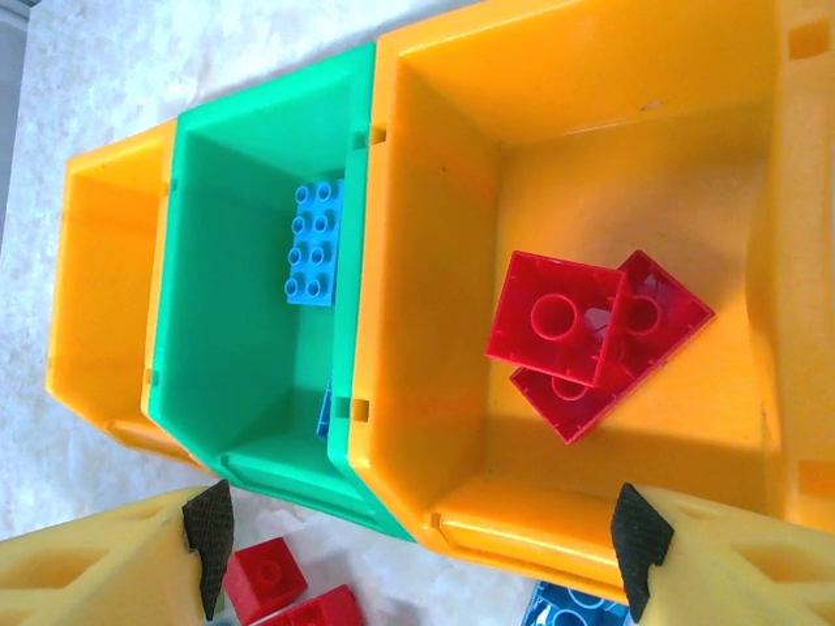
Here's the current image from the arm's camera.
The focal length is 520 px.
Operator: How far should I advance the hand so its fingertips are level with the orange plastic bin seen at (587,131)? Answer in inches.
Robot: About 5.8 in, forward only.
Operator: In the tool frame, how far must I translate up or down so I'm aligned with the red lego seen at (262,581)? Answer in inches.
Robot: For the arm to point straight at the red lego seen at (262,581), its up/down shift in the gripper's frame is 6.5 in down.
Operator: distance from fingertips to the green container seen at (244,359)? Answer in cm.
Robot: It's 18.5 cm.
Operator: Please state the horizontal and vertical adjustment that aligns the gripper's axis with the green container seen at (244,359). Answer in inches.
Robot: To line the gripper up with the green container seen at (244,359) in its own frame, it should move 3.4 in left and 2.2 in down.
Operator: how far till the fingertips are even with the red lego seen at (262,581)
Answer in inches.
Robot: Approximately 4.3 in.
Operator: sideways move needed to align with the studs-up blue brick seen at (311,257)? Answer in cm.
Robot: For the studs-up blue brick seen at (311,257): 5.3 cm left.
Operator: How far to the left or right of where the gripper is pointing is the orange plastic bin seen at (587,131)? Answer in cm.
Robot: My estimate is 6.8 cm right.
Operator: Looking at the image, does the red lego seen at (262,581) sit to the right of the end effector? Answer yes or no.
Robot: No.
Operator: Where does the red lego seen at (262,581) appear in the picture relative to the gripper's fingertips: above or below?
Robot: In the picture, the red lego seen at (262,581) is below the gripper's fingertips.
